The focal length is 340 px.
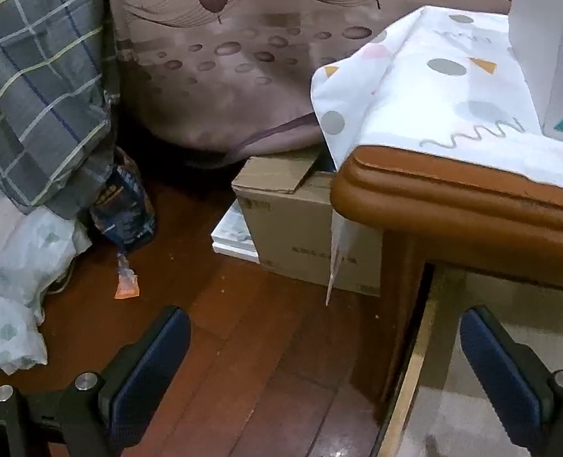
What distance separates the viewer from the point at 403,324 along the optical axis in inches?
10.96

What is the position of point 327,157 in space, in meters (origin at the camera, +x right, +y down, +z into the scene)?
(0.081, -0.126, 0.595)

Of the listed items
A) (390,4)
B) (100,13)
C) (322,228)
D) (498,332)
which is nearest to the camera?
(498,332)

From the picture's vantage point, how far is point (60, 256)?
0.741 meters

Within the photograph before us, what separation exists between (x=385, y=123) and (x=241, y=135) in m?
0.526

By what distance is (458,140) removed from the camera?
0.148 m

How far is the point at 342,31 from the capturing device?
0.451m

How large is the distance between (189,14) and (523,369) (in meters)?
0.664

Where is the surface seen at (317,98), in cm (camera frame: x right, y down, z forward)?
(4.5, -17.5, 43.2)

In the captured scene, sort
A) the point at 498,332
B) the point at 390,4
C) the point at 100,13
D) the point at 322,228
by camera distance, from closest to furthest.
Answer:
the point at 498,332
the point at 390,4
the point at 322,228
the point at 100,13

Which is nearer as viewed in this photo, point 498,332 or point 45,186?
point 498,332

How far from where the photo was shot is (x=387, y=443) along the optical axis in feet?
0.628

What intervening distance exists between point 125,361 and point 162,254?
2.614ft

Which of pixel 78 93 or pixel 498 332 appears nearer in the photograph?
pixel 498 332

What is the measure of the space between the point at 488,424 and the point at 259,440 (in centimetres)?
38.4

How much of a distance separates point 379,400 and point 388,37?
0.553 metres

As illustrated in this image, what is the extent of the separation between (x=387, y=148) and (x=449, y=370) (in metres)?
0.235

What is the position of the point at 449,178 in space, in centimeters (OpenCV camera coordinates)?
(7.3, -2.2, 13.5)

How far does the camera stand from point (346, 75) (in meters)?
0.414

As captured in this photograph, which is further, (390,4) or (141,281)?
(141,281)

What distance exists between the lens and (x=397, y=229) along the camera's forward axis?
0.151m

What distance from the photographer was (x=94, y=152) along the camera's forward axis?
0.648 metres

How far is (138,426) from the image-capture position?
0.235ft
